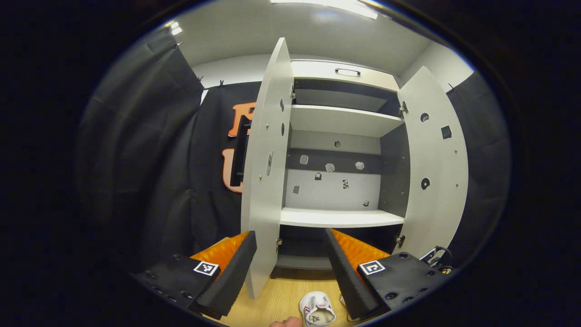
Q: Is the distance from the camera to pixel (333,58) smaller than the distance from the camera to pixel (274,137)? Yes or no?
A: no
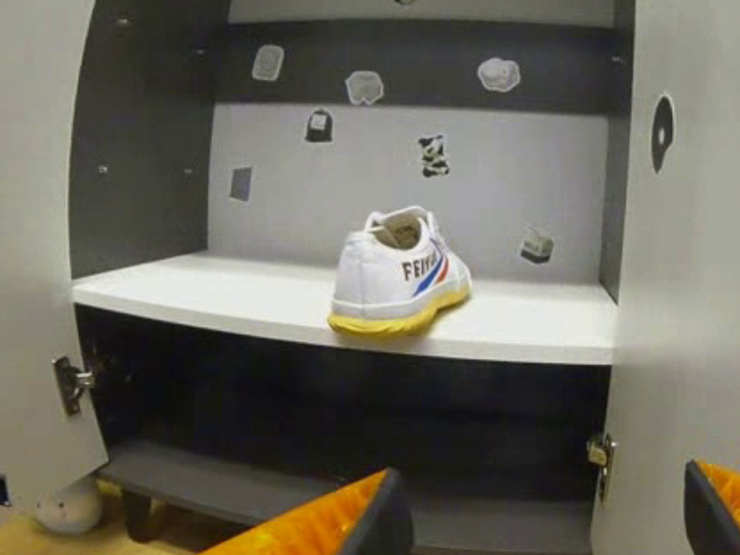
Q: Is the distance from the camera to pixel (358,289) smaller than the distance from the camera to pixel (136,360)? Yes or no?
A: yes
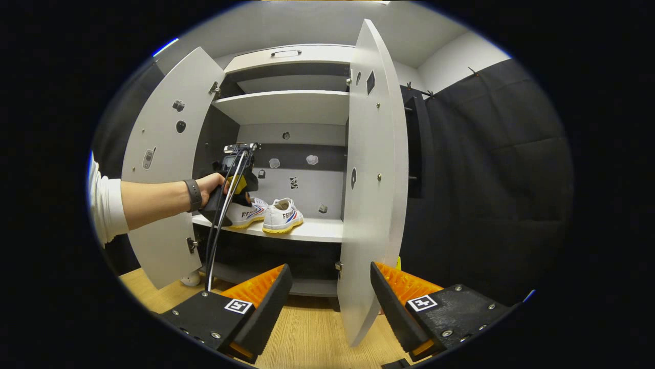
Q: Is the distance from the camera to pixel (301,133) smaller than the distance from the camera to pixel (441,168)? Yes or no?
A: yes
